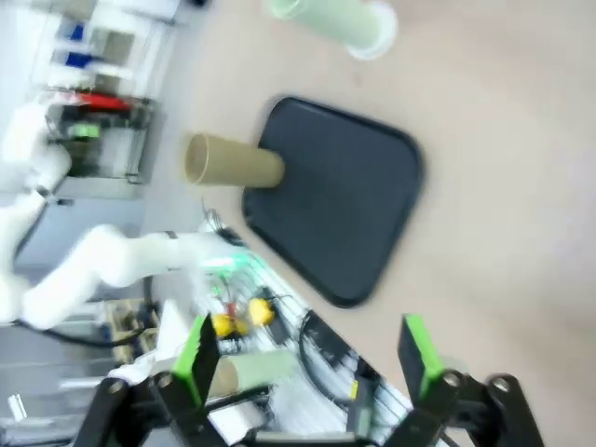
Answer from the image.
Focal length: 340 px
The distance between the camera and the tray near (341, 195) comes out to 19.2 inches.
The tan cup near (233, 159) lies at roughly 19.7 inches from the camera.
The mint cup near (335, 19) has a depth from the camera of 14.1 inches.
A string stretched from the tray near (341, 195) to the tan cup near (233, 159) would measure 6.8 inches.
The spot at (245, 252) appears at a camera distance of 36.2 inches.
